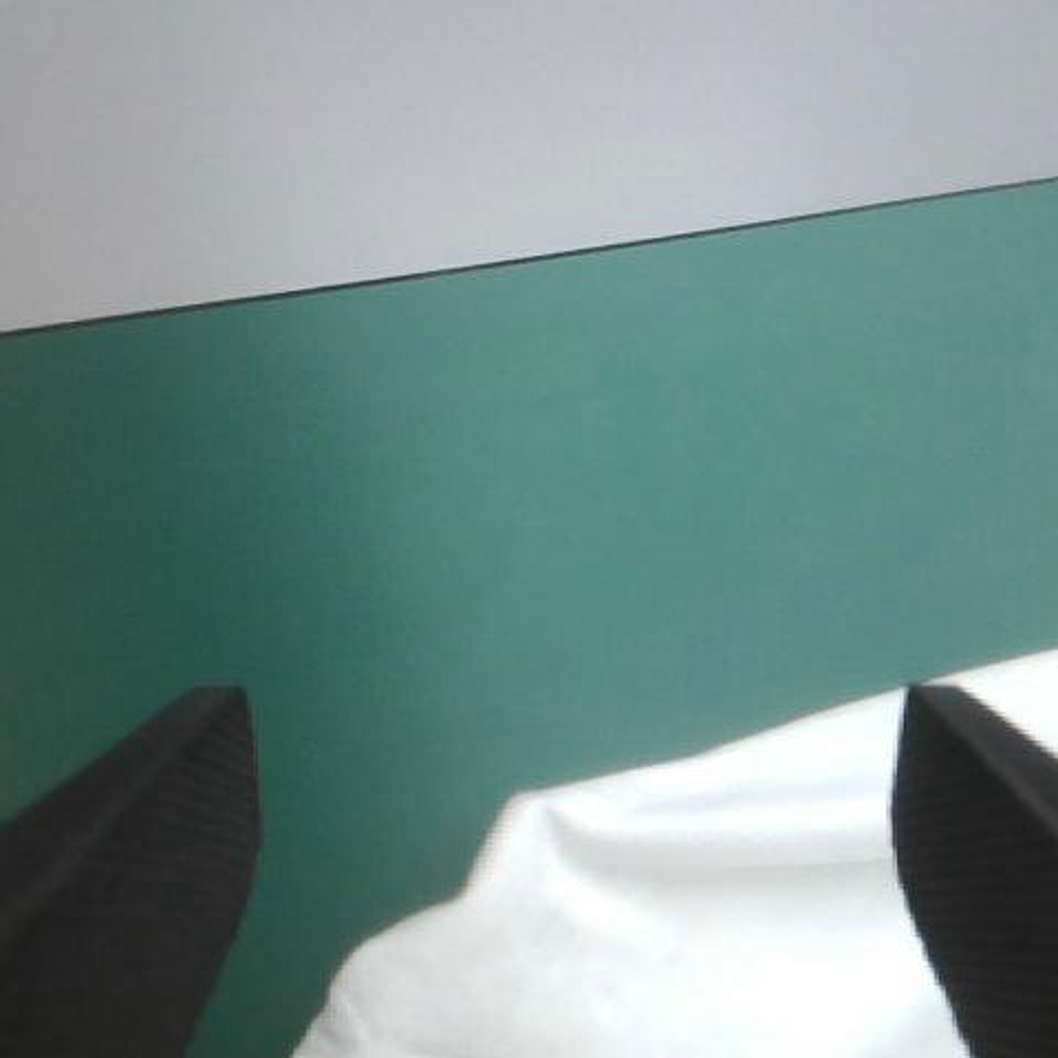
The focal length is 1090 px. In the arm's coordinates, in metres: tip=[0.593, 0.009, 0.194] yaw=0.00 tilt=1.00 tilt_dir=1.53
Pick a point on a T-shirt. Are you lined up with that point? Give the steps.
T-shirt: at (803, 904)
Where the gripper would land if it went straight down: (547, 1005)
Offset right in the image ≈ 0.057 m
Offset up in the image ≈ 0.019 m
Image right, in the arm's axes = (cos(yaw), sin(yaw)) = (cos(0.00), sin(0.00)) = (1.000, 0.000)
Image up, in the arm's axes = (-sin(yaw), cos(yaw)) = (0.000, 1.000)
Move = offset right × image right + offset up × image up = 0.057 × (1.000, 0.000) + 0.019 × (0.000, 1.000) = (0.057, 0.019) m
Target = tip + move = (0.593, 0.009) + (0.057, 0.019) = (0.650, 0.028) m
Length of the move = √(0.057² + 0.019²) = 0.060 m
Lined up (within 0.02 m)? 0.060 ≥ 0.02, so no
